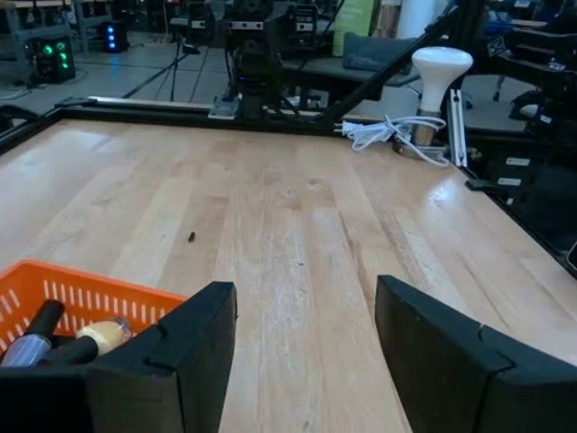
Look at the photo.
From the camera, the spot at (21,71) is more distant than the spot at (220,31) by 335.9 centimetres.
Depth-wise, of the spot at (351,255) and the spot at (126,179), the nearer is the spot at (351,255).
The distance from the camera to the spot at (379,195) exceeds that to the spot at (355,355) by 24.8 centimetres.
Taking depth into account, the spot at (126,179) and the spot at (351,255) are 32.1 centimetres apart.
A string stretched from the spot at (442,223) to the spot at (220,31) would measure 38.4 centimetres.
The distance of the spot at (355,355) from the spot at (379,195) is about 29.2 centimetres.
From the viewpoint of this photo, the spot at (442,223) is 49.3 centimetres away.
